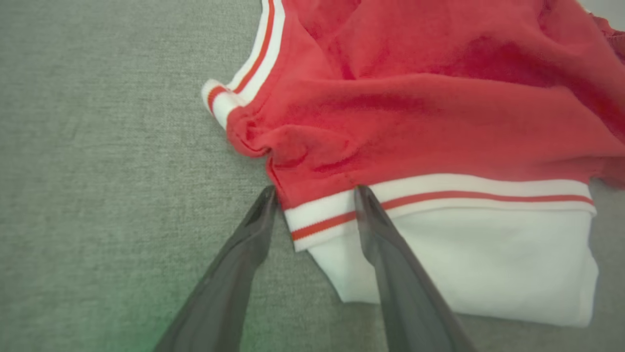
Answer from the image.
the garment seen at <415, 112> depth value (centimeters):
11.2
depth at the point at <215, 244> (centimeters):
8.9
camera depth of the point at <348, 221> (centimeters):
10.0
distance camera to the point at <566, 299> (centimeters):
9.7
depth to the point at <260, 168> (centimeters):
10.7
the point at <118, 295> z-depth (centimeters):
7.6
